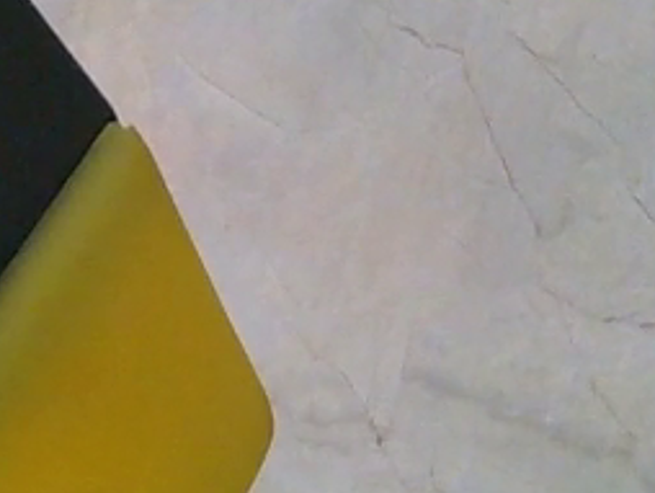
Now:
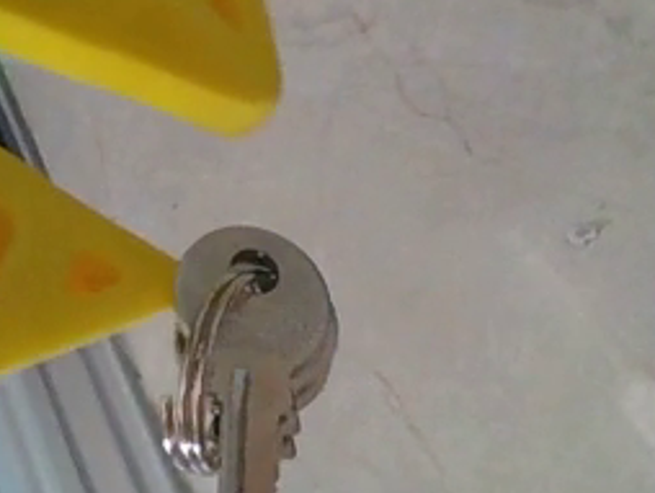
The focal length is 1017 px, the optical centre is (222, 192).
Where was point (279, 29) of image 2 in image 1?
[293, 421]
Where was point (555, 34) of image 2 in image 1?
[588, 487]
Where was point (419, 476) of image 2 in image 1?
out of view
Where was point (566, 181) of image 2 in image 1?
out of view
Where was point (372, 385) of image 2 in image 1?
out of view
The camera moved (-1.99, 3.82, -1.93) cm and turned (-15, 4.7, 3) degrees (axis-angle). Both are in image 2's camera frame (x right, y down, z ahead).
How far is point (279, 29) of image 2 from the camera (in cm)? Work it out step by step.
Same point in image 1: (293, 421)
Lens distortion: small
Corrected for the turn = (293, 421) rotated by (15, -4.7, -3) degrees = (213, 149)
Parallax in y = 149 - 29 = 120 px
Pixels from centre = 149 - 192 = -43 px
Depth = (focal length × move down - pixels from centre × move ahead) / parallax = (1017 × 3.82 - (-43) × (-1.93)) / 120 = (3884.94 - 82.99) / 120 = 3801.95 / 120 = 31.7 cm
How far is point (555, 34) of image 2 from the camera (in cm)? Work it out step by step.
Same point in image 1: (588, 487)
Lens distortion: small
Corrected for the turn = (588, 487) rotated by (15, -4.7, -3) degrees = (492, 193)
Parallax in y = 193 - 34 = 159 px
Pixels from centre = 193 - 192 = 1 px
Depth = (focal length × move down - pixels from centre × move ahead) / parallax = (1017 × 3.82 - 1 × (-1.93)) / 159 = (3884.94 - (-1.93)) / 159 = 3886.87 / 159 = 24.4 cm
